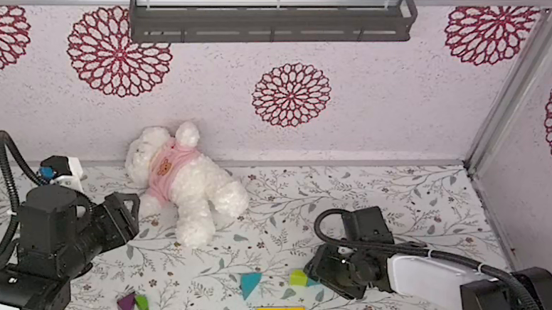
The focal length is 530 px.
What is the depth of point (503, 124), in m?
1.162
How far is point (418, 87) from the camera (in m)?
1.129
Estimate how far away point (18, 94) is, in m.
1.125
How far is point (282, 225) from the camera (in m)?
1.134
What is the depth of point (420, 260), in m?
0.686
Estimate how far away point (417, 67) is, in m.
1.090
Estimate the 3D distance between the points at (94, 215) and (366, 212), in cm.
41.0
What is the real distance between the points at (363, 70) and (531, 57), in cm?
31.6
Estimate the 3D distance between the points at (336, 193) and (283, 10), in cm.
43.0
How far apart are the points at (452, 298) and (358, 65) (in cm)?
62.9
